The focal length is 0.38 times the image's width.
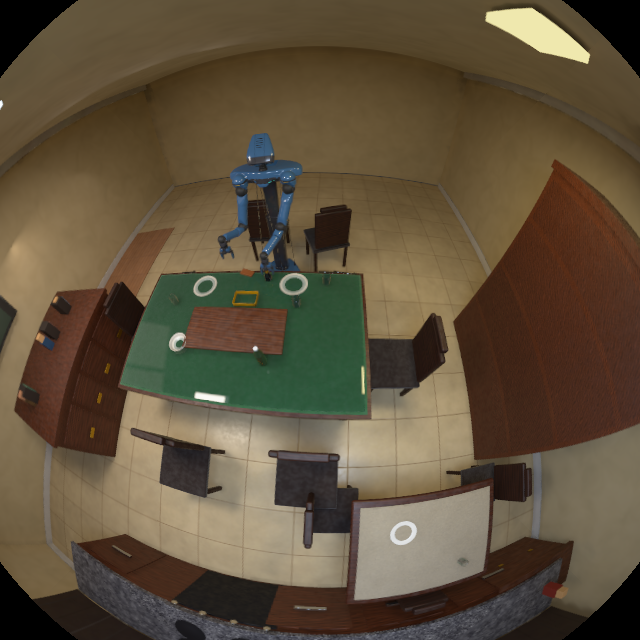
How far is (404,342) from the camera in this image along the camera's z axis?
2.275 meters

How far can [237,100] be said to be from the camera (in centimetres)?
340.5

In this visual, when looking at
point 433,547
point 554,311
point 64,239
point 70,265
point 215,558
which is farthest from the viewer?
point 70,265

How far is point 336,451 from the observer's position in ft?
7.043

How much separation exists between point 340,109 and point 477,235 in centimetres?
375.6

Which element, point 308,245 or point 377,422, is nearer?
point 377,422

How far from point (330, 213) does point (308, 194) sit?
2.433 m

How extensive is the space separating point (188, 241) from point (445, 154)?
5.923 metres

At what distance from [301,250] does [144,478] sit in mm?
3776

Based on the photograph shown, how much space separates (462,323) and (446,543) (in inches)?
95.68

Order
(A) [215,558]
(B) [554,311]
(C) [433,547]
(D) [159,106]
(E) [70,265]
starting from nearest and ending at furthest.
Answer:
1. (C) [433,547]
2. (B) [554,311]
3. (A) [215,558]
4. (E) [70,265]
5. (D) [159,106]

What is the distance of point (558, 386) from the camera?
1102mm

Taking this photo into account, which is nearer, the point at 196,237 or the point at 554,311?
the point at 554,311

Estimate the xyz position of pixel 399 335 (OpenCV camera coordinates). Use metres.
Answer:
(0.964, 0.188, 2.821)

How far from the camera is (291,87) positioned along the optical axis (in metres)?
3.247

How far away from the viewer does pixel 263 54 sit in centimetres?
253.1

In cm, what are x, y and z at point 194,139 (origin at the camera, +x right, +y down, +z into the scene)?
(-298.7, -429.6, 407.8)

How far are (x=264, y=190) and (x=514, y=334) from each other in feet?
8.827

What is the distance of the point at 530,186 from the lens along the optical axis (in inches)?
80.92

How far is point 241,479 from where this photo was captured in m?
1.965

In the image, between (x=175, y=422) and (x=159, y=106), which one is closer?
(x=175, y=422)

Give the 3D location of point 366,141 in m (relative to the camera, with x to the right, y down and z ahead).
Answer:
(1.036, -3.975, 4.300)

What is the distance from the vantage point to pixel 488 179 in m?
2.986
